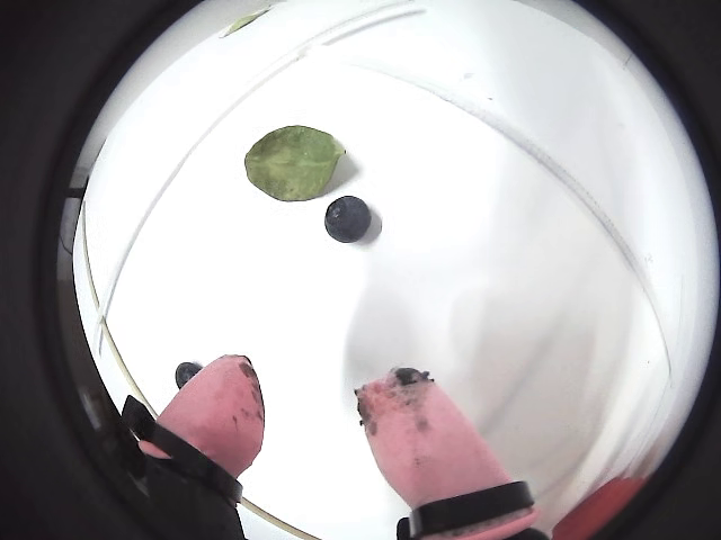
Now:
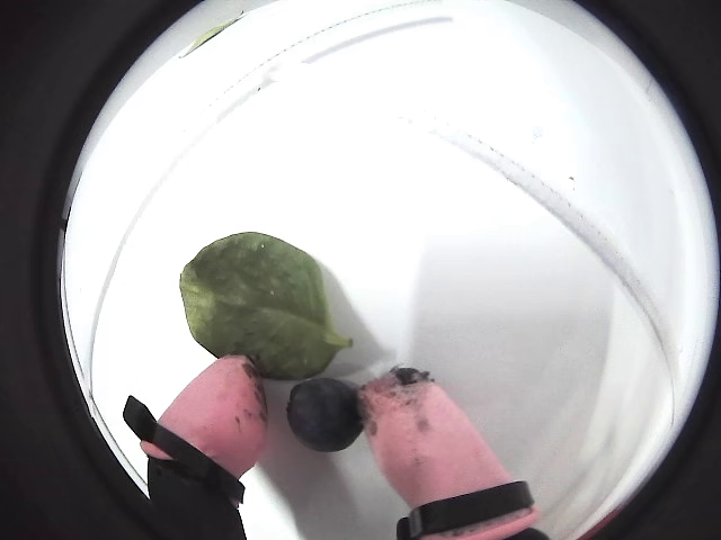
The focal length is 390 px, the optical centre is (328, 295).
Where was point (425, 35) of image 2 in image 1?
out of view
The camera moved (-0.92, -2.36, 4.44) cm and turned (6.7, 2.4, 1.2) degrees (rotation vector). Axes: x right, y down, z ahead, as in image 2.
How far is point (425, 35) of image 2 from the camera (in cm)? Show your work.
Match in image 1: out of view, so can't triangulate
Estimated depth ≈ 12.7 cm
